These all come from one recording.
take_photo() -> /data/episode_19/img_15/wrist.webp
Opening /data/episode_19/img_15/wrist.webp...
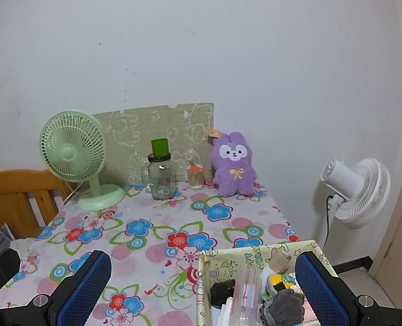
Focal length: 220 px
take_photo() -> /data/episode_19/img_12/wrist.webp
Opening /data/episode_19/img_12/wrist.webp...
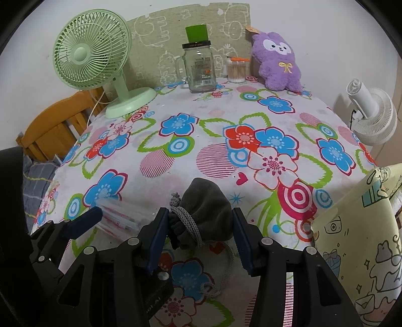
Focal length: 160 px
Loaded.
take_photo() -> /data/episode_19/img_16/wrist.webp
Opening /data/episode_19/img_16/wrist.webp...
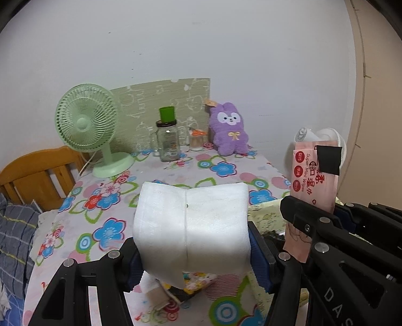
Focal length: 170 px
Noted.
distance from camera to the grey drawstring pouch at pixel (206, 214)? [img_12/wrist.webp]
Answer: approx. 11.3 centimetres
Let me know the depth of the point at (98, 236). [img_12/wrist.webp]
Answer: approx. 15.0 centimetres
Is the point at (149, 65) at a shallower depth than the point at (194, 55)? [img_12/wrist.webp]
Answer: no
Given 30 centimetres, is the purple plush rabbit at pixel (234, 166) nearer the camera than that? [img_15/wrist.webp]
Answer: no
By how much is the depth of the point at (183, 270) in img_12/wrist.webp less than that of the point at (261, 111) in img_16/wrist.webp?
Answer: 58.5 centimetres
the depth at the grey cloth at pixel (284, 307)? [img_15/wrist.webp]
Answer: approx. 21.0 centimetres
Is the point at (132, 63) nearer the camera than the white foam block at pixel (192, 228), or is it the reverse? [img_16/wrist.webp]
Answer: the white foam block at pixel (192, 228)
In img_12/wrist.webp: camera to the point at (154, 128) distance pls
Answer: approx. 28.3 centimetres
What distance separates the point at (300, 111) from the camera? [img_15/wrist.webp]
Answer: approx. 76.9 centimetres
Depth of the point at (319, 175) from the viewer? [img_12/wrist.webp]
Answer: approx. 16.1 centimetres
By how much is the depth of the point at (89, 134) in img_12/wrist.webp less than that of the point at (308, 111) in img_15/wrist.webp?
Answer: 43.2 centimetres
